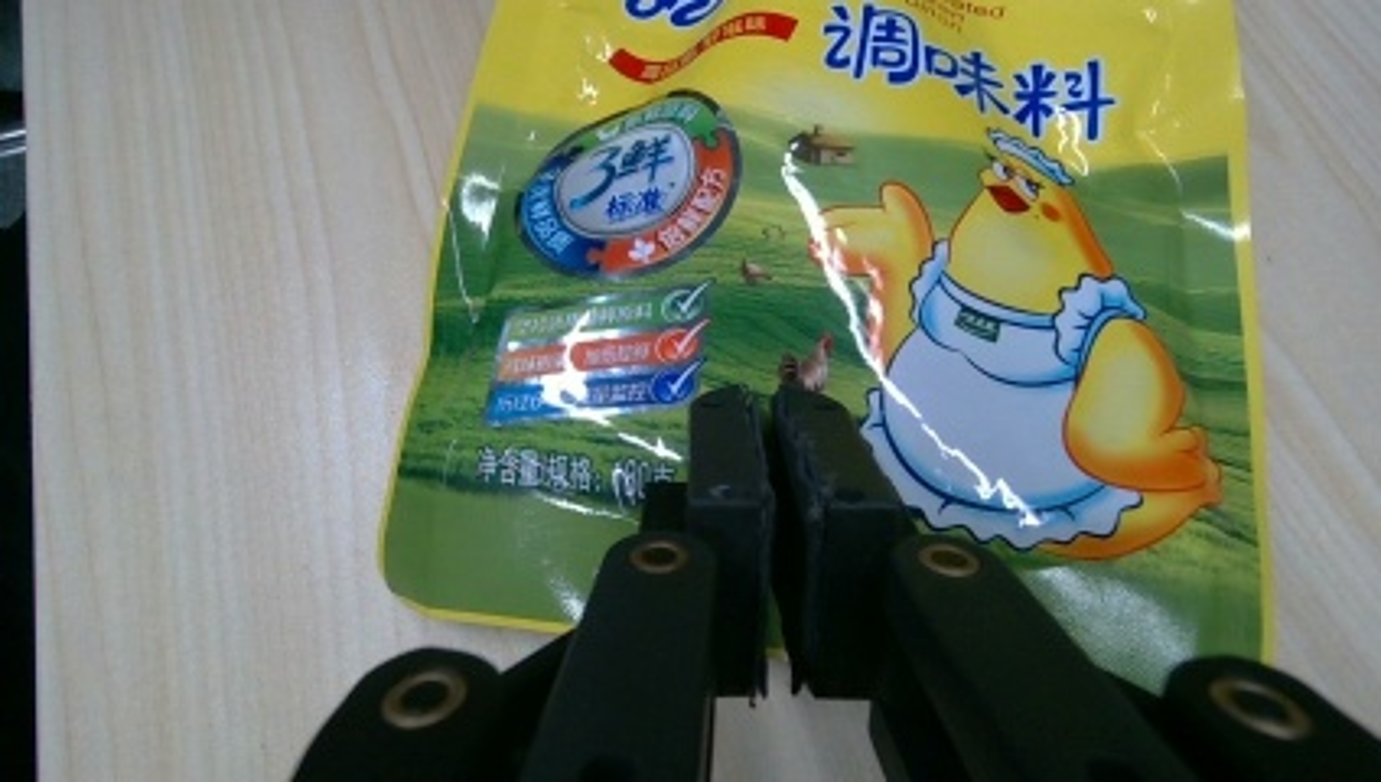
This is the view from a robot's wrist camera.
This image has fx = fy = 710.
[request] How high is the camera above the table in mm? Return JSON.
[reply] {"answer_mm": 125}
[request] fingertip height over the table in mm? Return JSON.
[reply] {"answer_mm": 17}
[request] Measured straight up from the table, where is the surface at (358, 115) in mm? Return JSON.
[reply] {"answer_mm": 0}
